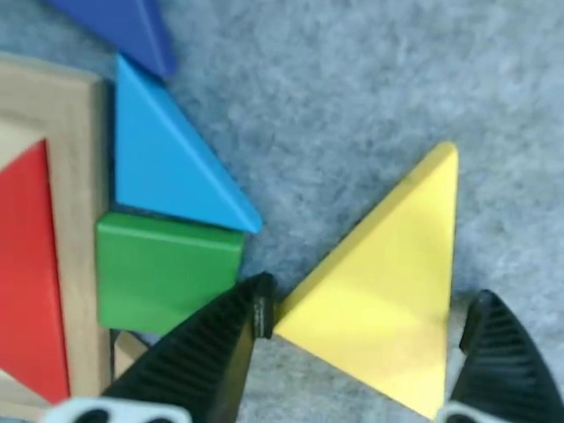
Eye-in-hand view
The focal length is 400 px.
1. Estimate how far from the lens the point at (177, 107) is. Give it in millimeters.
88 millimeters, roughly.
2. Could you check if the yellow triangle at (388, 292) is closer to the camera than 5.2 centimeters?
no
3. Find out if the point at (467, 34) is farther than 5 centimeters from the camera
yes
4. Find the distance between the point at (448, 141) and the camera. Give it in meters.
Somewhere near 0.092 meters.
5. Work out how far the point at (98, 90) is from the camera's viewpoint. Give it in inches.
3.3 inches.
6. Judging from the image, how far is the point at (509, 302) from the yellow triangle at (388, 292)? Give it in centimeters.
That's roughly 4.0 centimeters.
